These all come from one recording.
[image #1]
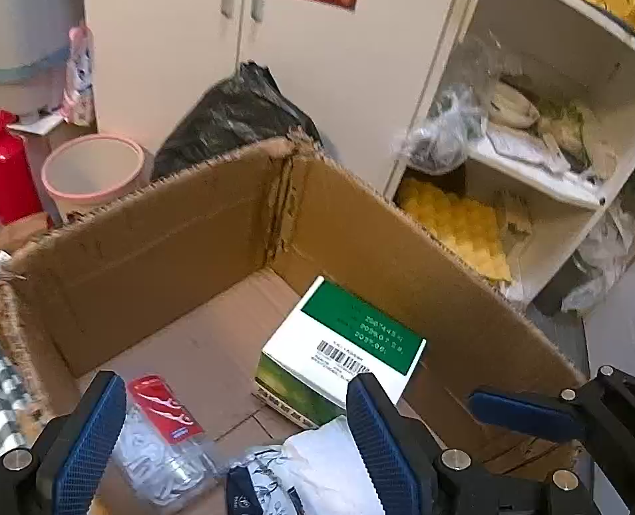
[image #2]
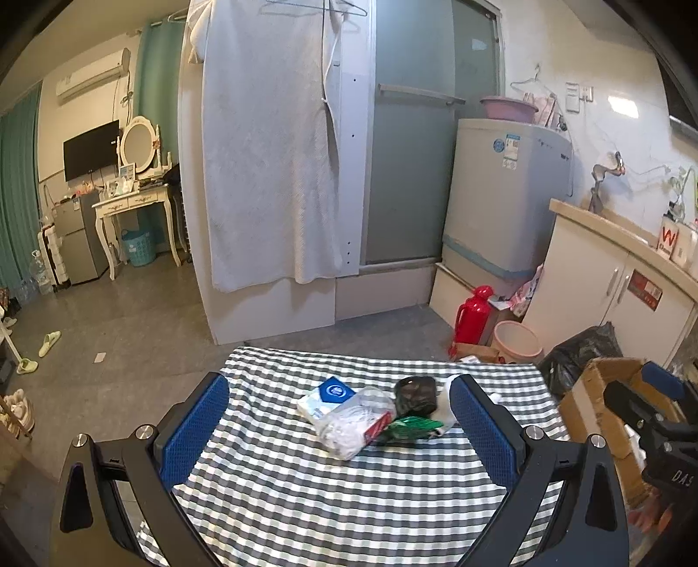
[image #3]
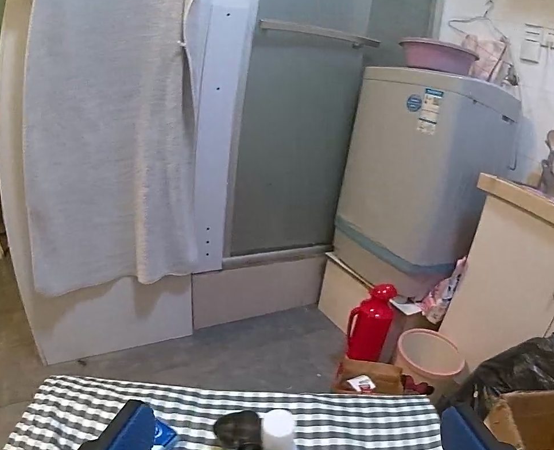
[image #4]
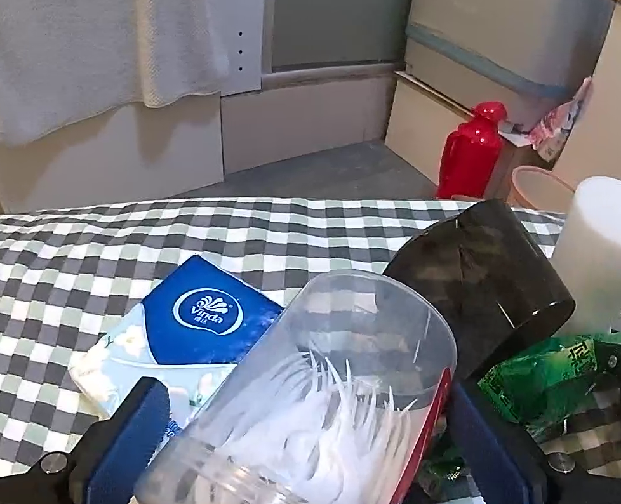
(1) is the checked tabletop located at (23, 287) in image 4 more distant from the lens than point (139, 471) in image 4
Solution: yes
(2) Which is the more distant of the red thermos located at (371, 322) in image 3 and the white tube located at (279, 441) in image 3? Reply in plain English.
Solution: The more distant is the red thermos.
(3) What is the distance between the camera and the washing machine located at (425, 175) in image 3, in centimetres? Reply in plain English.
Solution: About 101.2 cm.
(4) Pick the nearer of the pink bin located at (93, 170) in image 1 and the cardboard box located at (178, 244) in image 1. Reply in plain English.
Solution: The cardboard box sits closer.
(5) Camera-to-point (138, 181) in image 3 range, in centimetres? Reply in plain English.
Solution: Approximately 96.7 cm.
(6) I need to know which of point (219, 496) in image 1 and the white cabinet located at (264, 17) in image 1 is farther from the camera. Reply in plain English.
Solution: Farther: the white cabinet located at (264, 17) in image 1
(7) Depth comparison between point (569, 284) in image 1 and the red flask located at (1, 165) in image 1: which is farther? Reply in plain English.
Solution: point (569, 284) in image 1
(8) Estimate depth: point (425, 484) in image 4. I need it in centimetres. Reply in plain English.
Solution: Approximately 11.2 cm.
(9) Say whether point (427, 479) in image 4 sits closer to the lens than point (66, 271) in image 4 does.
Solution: yes
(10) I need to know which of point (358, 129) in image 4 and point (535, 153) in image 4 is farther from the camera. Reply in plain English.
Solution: point (358, 129) in image 4
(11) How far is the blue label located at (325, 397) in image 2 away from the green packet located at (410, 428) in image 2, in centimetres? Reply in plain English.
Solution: About 12.9 cm.
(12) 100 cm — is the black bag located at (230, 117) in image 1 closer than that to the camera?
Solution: yes
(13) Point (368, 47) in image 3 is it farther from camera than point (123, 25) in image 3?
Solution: yes
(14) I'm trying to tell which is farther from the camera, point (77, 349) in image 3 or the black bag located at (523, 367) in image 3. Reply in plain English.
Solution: Point (77, 349) in image 3 is further.
